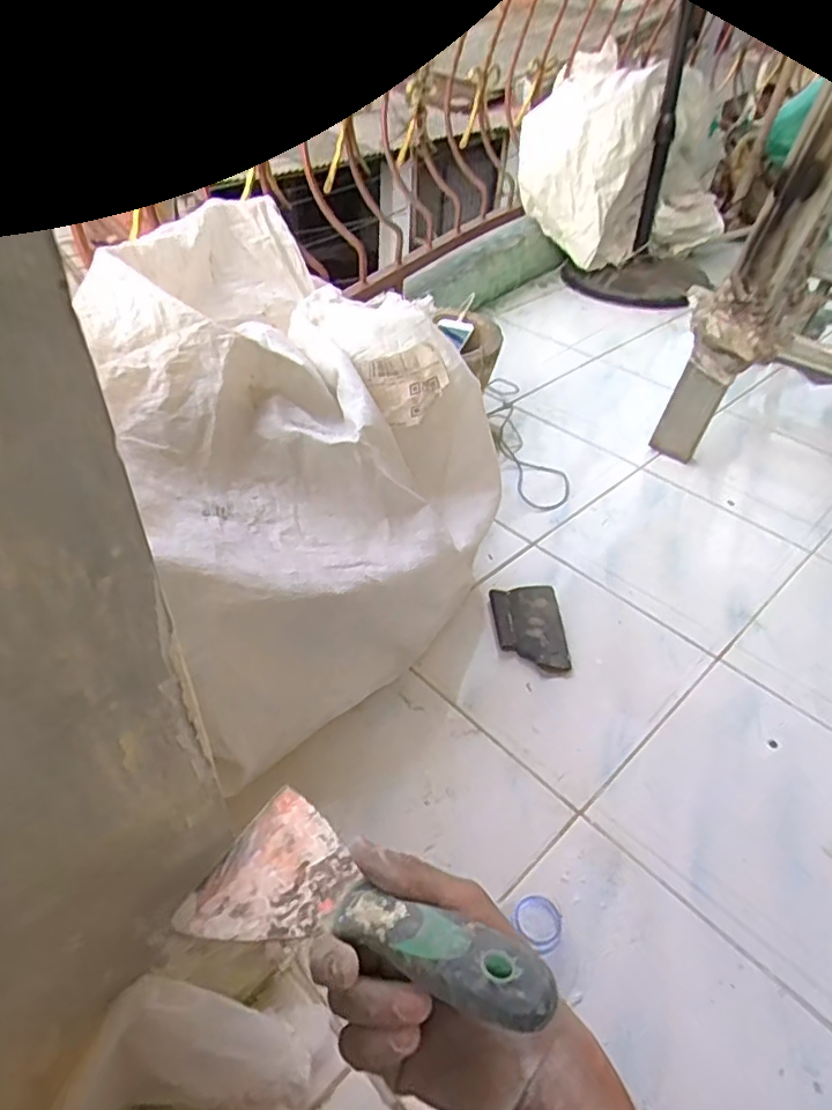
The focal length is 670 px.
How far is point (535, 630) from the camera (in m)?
0.875
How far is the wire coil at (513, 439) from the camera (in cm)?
121.7
